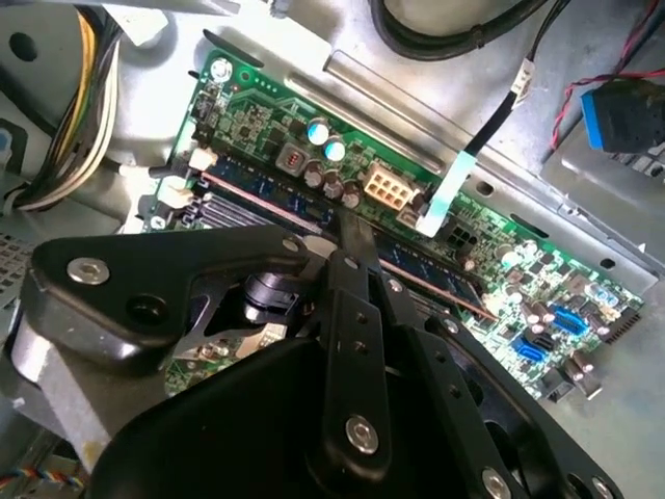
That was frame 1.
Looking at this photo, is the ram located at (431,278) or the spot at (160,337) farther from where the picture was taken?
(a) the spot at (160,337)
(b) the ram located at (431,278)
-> (b) the ram located at (431,278)
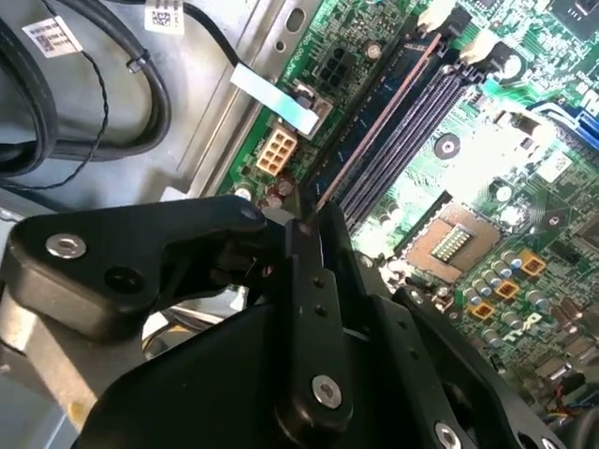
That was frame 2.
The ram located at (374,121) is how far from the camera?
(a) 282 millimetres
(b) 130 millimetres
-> (b) 130 millimetres
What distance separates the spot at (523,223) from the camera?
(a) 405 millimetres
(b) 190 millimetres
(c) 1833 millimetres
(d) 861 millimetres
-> (b) 190 millimetres
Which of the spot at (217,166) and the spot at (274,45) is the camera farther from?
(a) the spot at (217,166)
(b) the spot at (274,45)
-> (a) the spot at (217,166)
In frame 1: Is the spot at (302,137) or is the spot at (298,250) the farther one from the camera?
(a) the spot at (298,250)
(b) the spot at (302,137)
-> (b) the spot at (302,137)
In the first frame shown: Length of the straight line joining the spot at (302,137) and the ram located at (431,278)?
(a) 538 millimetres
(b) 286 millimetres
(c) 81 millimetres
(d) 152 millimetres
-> (c) 81 millimetres
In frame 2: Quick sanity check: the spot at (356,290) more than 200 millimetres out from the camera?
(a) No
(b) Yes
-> (a) No
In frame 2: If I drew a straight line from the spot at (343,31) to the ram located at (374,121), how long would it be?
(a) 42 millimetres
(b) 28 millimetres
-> (a) 42 millimetres
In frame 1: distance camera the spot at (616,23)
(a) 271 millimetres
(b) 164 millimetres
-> (b) 164 millimetres
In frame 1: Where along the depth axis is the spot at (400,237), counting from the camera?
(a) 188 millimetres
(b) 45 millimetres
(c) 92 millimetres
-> (a) 188 millimetres
